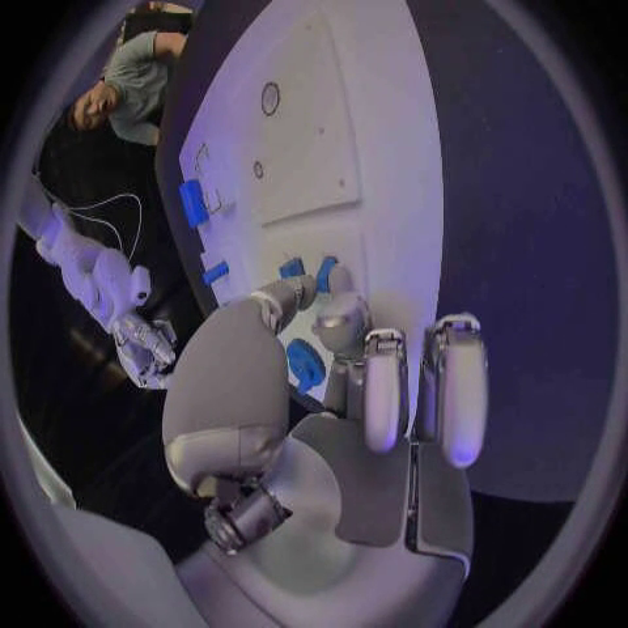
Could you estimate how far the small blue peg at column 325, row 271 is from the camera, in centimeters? Around 12.7 cm.
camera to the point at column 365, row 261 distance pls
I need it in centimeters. Around 12.4 cm.
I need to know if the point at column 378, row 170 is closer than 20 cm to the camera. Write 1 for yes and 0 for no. 1
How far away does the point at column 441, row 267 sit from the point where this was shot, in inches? Around 3.7 in.
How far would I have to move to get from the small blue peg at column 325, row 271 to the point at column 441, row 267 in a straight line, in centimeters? Around 8.0 cm.
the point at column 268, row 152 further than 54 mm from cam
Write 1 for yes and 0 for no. 1
